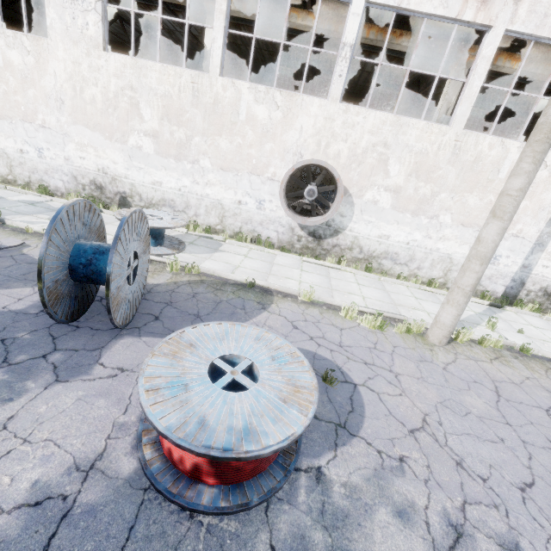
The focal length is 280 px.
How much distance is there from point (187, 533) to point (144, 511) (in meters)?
0.46

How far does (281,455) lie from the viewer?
336cm

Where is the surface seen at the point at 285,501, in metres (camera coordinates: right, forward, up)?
(0.11, 2.97, -2.44)

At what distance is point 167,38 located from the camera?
845 inches

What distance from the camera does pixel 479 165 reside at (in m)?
9.22

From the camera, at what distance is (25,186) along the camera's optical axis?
453 inches

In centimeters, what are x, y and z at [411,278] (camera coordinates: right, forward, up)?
(515, 1047, -11)

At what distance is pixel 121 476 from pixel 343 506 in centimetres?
241

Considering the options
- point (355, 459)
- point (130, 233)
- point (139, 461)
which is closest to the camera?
point (139, 461)

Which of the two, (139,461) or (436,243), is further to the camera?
(436,243)

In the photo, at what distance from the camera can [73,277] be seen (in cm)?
445

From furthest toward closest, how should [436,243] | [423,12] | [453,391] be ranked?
[436,243]
[423,12]
[453,391]

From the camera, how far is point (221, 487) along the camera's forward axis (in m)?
2.92

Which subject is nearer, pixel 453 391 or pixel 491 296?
pixel 453 391

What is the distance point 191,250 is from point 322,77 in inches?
828

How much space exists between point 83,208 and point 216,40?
7874mm

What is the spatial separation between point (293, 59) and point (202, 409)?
24345 mm

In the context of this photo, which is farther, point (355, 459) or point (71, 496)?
point (355, 459)

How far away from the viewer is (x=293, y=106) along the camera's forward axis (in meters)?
9.27

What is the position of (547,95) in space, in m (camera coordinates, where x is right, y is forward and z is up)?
(16.07, 16.25, 10.64)

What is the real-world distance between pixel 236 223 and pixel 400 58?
14929 millimetres

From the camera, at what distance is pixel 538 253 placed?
10.0 m

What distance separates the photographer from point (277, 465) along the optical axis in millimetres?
3264
